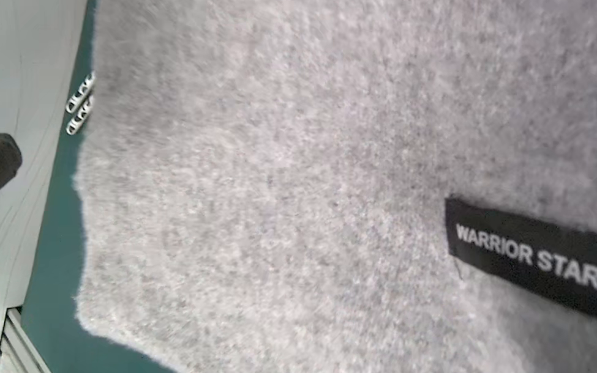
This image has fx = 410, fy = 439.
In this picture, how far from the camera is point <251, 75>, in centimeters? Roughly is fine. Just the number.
18
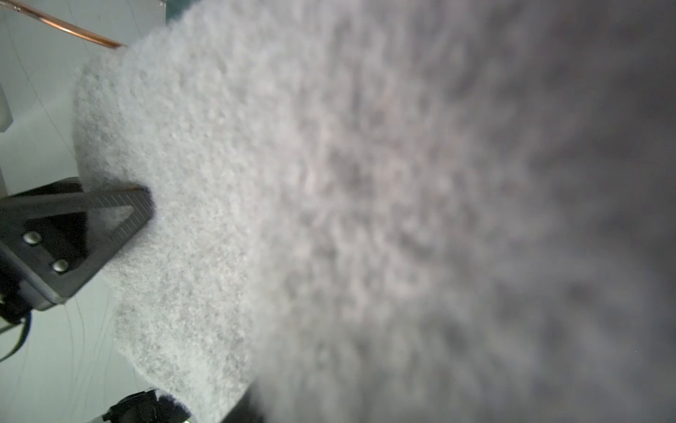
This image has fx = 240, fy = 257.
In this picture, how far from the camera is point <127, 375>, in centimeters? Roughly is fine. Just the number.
66
